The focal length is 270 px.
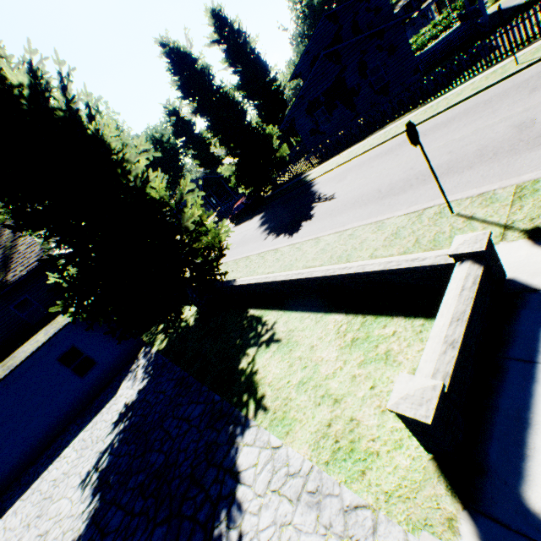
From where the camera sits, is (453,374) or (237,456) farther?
(237,456)

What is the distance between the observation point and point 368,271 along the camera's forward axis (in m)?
5.38

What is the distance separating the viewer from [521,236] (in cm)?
455

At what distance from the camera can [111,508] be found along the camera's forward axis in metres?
6.07

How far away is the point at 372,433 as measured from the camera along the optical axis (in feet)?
12.3

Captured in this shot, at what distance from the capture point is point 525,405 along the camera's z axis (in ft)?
9.47

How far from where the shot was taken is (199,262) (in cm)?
982

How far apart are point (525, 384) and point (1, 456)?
58.3ft

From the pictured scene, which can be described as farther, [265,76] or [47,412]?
[265,76]

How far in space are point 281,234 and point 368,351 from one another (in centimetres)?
1016

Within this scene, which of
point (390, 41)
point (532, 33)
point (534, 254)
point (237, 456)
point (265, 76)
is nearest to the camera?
point (534, 254)

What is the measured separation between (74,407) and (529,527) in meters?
16.3

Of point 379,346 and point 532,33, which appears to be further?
point 532,33

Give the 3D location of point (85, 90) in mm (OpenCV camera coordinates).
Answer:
(-6775, -6620, 9922)

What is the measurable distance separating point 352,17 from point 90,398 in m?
38.2

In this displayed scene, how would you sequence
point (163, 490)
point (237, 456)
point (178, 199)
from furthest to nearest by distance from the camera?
1. point (178, 199)
2. point (163, 490)
3. point (237, 456)

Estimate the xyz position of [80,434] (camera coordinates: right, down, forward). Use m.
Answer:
(-7.44, 6.44, 10.60)

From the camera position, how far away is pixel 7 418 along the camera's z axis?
38.1 feet

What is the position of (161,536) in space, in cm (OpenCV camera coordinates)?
(-187, 457, 465)

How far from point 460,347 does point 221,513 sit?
4.34m

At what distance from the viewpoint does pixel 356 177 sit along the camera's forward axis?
13.6 m

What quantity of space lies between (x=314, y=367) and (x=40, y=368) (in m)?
13.6

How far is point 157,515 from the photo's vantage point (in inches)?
199
